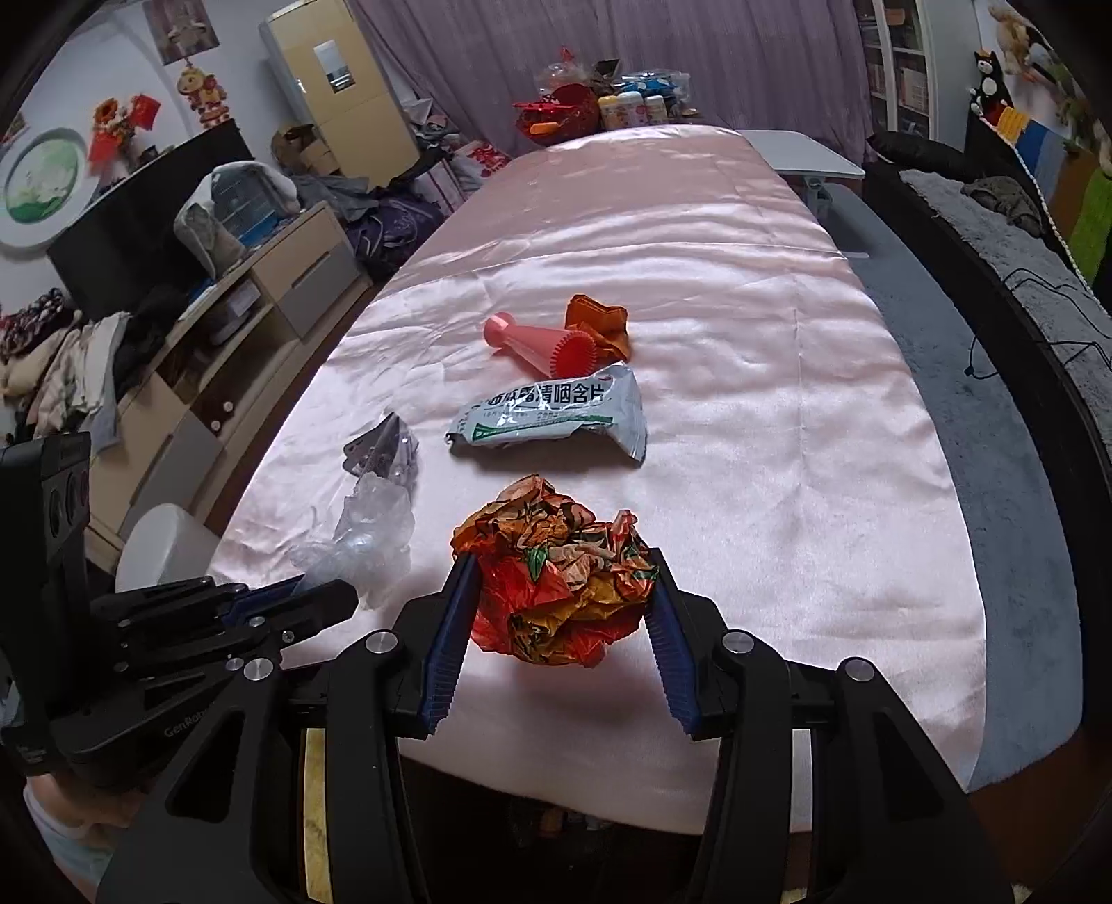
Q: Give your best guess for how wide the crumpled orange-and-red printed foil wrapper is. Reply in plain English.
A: Around 57mm across.
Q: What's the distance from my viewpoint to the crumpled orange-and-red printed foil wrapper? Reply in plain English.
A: About 99mm.
